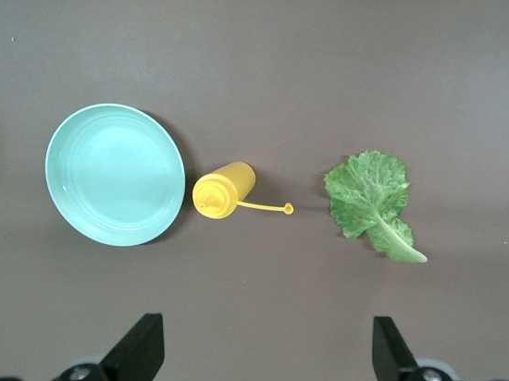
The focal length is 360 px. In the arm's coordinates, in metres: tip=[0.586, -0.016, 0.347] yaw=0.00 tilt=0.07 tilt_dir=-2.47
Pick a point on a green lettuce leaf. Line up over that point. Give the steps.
Green lettuce leaf: pixel (371, 202)
Spot straight below the gripper: (299, 195)
Error right in the picture: about 0.098 m
Error up in the picture: about -0.006 m
Picture right, in the arm's axes = (cos(yaw), sin(yaw)) = (cos(0.00), sin(0.00)) = (1.000, 0.000)
Picture up, in the arm's axes = (-sin(yaw), cos(yaw)) = (0.000, 1.000)
Move = error right * picture right + error up * picture up = 0.098 * (1.000, 0.000) + (-0.006) * (0.000, 1.000) = (0.098, -0.006) m
Target = tip + move = (0.586, -0.016) + (0.098, -0.006) = (0.684, -0.022) m
Length of the move = sqrt(0.098^2 + (-0.006)^2) = 0.098 m
Lined up before moving (within 0.02 m)? 0.098 >= 0.02, so no
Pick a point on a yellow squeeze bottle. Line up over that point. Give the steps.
Yellow squeeze bottle: pixel (225, 191)
Spot straight below the gripper: (299, 195)
Error right in the picture: about -0.069 m
Error up in the picture: about 0.030 m
Picture right, in the arm's axes = (cos(yaw), sin(yaw)) = (cos(0.00), sin(0.00)) = (1.000, 0.000)
Picture up, in the arm's axes = (-sin(yaw), cos(yaw)) = (0.000, 1.000)
Move = error right * picture right + error up * picture up = -0.069 * (1.000, 0.000) + 0.030 * (0.000, 1.000) = (-0.069, 0.030) m
Target = tip + move = (0.586, -0.016) + (-0.069, 0.030) = (0.517, 0.014) m
Length of the move = sqrt((-0.069)^2 + 0.030^2) = 0.075 m
Lined up before moving (within 0.02 m)? 0.075 >= 0.02, so no
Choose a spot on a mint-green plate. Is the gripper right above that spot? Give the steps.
Mint-green plate: pixel (115, 175)
Spot straight below the gripper: (299, 195)
Error right in the picture: about -0.265 m
Error up in the picture: about 0.031 m
Picture right, in the arm's axes = (cos(yaw), sin(yaw)) = (cos(0.00), sin(0.00)) = (1.000, 0.000)
Picture up, in the arm's axes = (-sin(yaw), cos(yaw)) = (0.000, 1.000)
Move = error right * picture right + error up * picture up = -0.265 * (1.000, 0.000) + 0.031 * (0.000, 1.000) = (-0.265, 0.031) m
Target = tip + move = (0.586, -0.016) + (-0.265, 0.031) = (0.321, 0.015) m
Length of the move = sqrt((-0.265)^2 + 0.031^2) = 0.267 m
Lined up (within 0.02 m)? 0.267 >= 0.02, so no
